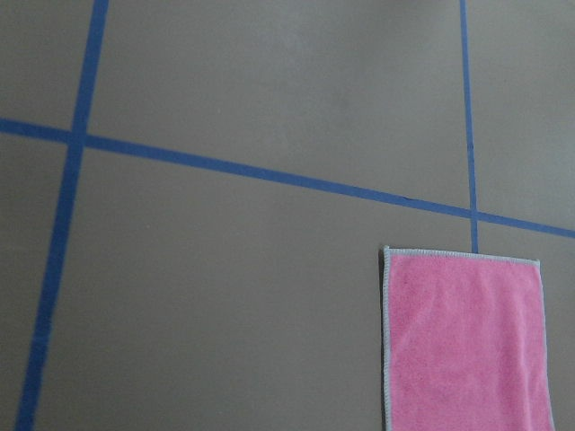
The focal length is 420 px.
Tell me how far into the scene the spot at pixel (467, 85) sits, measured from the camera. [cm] approximately 49.9 cm
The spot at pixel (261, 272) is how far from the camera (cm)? approximately 34.3 cm
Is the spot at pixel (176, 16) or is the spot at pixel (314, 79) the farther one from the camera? the spot at pixel (314, 79)
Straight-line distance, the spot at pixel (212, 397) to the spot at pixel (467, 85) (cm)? approximately 44.1 cm
